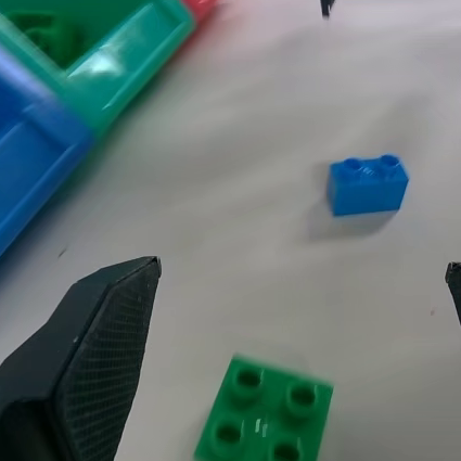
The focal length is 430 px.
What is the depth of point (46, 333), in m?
0.065
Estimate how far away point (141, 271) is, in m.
0.091
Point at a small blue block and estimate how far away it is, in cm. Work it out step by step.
Location: (362, 186)
Edge pixels: (365, 159), (370, 212)
Size in pixels = √((370 − 365)² + (212 − 159)²) = 53 px
Physical size ≈ 2.4 cm
Depth = focal length × physical size ÷ size in pixels = 430 × 2.4 ÷ 53 = 19.5 cm
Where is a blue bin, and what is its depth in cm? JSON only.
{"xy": [5, 143], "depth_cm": 15.8}
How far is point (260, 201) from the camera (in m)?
0.205
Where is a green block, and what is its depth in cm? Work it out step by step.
Location: (260, 438)
Edge pixels: (211, 409), (318, 444)
Size in pixels = √((318 − 211)² + (444 − 409)²) = 113 px
Physical size ≈ 3.1 cm
Depth = focal length × physical size ÷ size in pixels = 430 × 3.1 ÷ 113 = 11.8 cm
